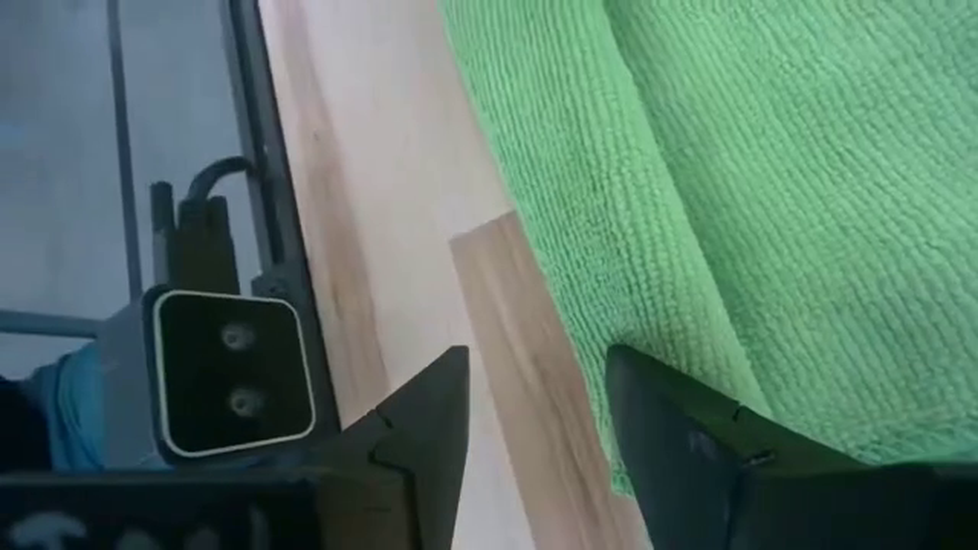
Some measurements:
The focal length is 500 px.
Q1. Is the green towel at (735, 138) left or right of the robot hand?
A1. Pretty sure it's right.

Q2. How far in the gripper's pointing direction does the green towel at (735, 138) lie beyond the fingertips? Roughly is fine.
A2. That'd be 0.02 m.

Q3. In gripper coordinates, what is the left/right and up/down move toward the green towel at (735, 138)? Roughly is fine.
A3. It's 0.04 m right and 0.05 m up in the gripper's frame.

